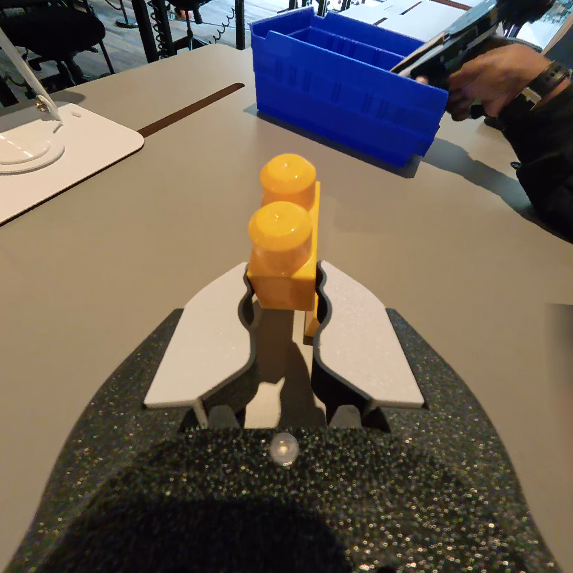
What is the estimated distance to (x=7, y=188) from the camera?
0.24m

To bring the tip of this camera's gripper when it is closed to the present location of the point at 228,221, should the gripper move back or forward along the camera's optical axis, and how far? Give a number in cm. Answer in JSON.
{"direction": "forward", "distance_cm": 12.3}

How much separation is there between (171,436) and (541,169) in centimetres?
50.3

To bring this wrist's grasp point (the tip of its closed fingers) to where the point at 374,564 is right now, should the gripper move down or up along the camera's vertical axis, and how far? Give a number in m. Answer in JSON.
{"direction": "down", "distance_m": 0.053}

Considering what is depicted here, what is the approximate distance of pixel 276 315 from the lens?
214 millimetres

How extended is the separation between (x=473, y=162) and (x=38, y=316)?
611 millimetres

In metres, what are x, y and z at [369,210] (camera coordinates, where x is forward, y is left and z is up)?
(0.310, -0.106, 0.098)

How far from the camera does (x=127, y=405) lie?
0.201 feet

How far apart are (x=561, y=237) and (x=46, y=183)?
0.65m

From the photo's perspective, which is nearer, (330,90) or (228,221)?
(228,221)

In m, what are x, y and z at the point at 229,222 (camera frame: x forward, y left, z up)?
(0.266, 0.063, 0.071)

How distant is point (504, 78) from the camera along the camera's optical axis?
294 millimetres

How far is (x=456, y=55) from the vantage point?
0.984 ft

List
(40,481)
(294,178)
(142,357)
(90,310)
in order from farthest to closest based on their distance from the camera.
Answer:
(90,310), (40,481), (294,178), (142,357)

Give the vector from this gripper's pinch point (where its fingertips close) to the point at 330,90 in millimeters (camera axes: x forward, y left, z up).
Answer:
(192, -62, 265)

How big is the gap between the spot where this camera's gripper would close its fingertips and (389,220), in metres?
0.22

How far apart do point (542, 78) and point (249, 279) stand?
1.442 feet

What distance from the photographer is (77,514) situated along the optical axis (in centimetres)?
4.4

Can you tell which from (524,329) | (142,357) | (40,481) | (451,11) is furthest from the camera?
(451,11)

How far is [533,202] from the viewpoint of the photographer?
0.36 meters

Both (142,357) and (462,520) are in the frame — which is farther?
(142,357)

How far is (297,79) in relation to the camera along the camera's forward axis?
1.132 feet

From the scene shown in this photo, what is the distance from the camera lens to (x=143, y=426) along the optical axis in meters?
0.06

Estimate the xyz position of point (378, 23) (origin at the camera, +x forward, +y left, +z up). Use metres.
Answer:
(1.039, -0.397, 1.137)

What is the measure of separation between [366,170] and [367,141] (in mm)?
50
